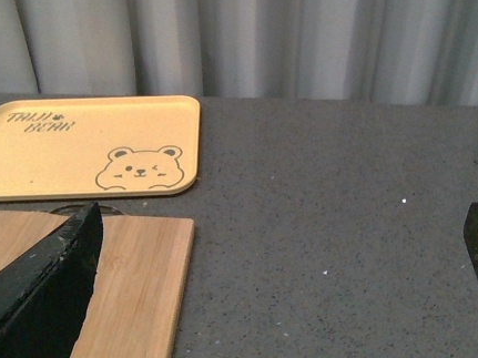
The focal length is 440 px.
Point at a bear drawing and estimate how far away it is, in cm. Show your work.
Pixel: (132, 170)
Endpoints: (104, 169), (181, 169)
Apparent size = 181 − 104 = 77 px
Physical size ≈ 9.7 cm
Distance from the camera = focal length × physical size ÷ apparent size = 440 × 9.7 ÷ 77 = 55.4 cm
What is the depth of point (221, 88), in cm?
74.7
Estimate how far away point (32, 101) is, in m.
0.704
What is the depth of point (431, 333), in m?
0.363
